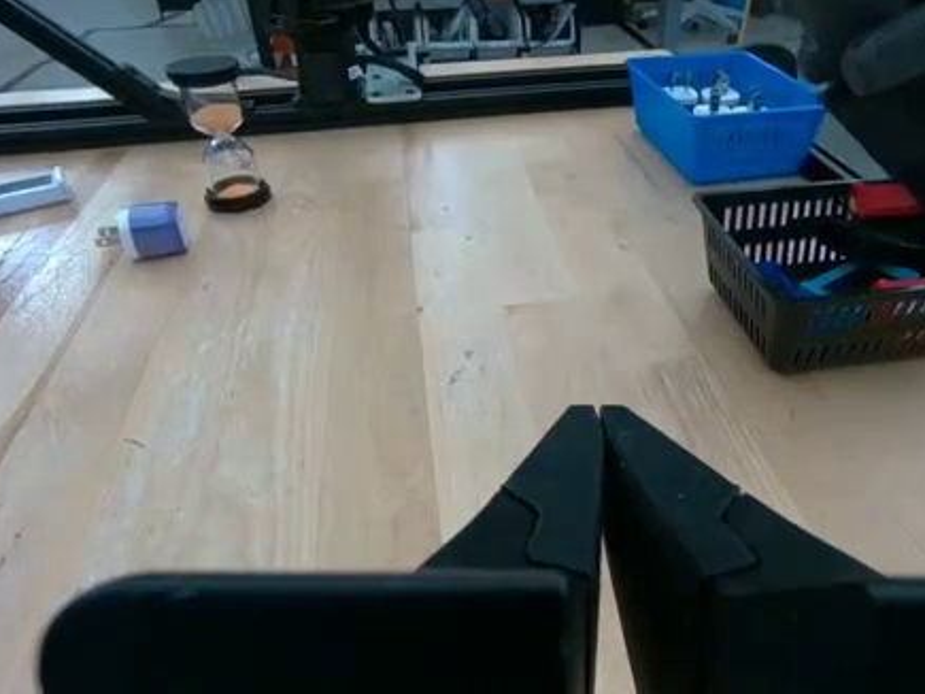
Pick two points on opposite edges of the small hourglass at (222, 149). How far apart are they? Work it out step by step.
Physical size ≈ 10.4 cm
Endpoints: (200, 59), (238, 212)
Size in pixels = sqrt((238 - 200)^2 + (212 - 59)^2) = 158 px
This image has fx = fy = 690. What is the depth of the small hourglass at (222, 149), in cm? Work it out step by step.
Distance from the camera = focal length * physical size / size in pixels = 690 * 10.4 / 158 = 45.4 cm
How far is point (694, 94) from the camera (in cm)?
58.2
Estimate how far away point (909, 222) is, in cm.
39.2
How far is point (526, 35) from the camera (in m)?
2.180
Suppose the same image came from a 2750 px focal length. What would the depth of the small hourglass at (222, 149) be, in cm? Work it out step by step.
Distance from the camera = focal length * physical size / size in pixels = 2750 * 10.4 / 158 = 181.0 cm
